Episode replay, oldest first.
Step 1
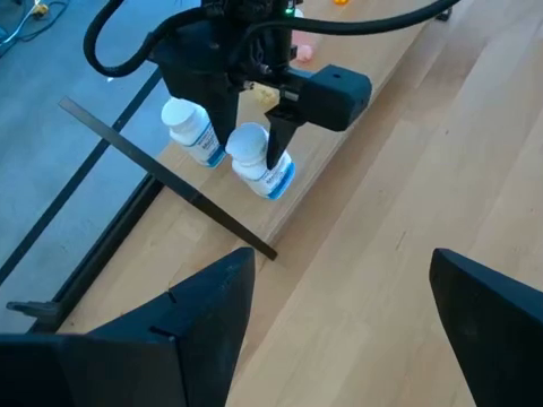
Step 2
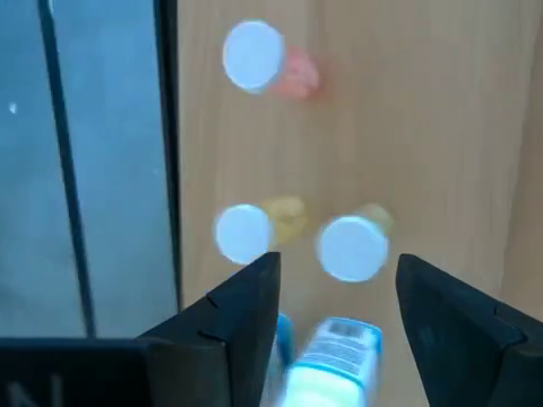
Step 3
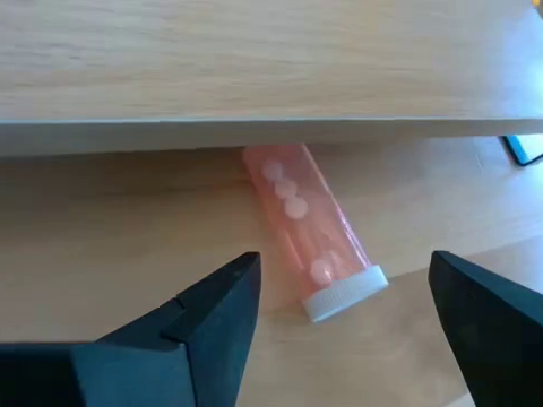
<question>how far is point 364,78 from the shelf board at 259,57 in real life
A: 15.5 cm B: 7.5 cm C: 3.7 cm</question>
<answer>C</answer>
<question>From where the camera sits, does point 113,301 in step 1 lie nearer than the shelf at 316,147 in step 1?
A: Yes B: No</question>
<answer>B</answer>
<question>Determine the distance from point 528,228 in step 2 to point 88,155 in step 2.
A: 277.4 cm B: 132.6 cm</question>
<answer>B</answer>
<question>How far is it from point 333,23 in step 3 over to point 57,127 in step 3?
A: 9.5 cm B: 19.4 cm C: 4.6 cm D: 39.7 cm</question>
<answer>A</answer>
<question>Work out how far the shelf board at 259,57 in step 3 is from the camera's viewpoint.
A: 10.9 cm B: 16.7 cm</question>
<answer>A</answer>
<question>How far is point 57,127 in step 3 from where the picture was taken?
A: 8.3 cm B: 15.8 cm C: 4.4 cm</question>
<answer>A</answer>
